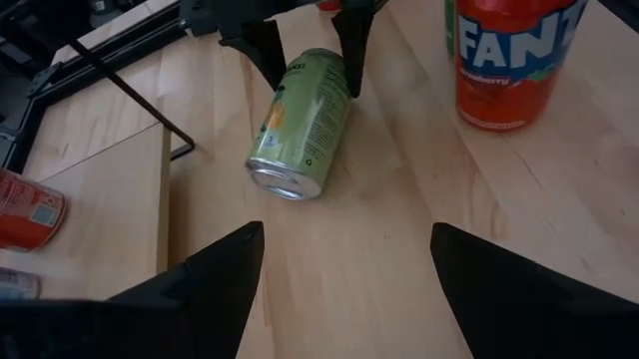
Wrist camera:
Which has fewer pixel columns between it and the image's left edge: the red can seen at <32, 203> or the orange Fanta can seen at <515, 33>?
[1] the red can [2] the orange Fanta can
1
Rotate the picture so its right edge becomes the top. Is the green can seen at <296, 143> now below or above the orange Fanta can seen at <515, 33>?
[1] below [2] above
1
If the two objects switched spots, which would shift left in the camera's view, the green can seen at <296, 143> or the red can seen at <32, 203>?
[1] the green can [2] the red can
1
